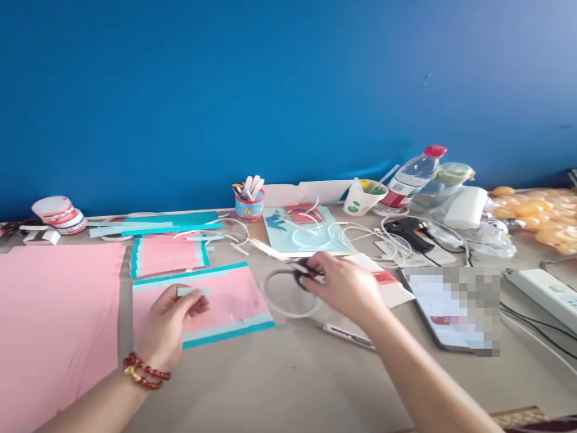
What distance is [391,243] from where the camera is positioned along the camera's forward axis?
62.0 centimetres

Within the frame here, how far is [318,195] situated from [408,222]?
0.206m

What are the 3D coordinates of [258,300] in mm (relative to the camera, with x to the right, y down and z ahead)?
(-54, 186, 451)

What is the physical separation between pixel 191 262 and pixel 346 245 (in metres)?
0.322

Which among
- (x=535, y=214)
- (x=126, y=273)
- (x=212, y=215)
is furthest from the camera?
(x=535, y=214)

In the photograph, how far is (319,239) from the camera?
23.17 inches

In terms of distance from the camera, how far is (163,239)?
494mm

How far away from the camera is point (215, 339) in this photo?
390mm

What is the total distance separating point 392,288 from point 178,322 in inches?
14.10

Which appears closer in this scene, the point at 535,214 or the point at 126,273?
the point at 126,273

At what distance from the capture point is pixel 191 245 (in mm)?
497

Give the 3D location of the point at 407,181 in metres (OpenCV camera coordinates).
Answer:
(0.243, -0.103, 0.624)

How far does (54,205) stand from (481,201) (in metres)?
0.903

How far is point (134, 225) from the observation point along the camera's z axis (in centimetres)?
49.9

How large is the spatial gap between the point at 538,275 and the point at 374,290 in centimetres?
40.0

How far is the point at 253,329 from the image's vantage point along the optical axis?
1.364ft

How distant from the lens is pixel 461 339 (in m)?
0.483

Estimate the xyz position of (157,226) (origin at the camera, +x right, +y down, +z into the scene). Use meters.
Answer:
(-0.282, 0.032, 0.513)

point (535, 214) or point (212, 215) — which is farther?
point (535, 214)

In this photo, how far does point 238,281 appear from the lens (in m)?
0.468

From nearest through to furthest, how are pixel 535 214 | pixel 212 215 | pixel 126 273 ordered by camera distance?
pixel 126 273, pixel 212 215, pixel 535 214

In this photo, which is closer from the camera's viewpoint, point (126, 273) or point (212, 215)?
point (126, 273)

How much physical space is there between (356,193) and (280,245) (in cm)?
23.7
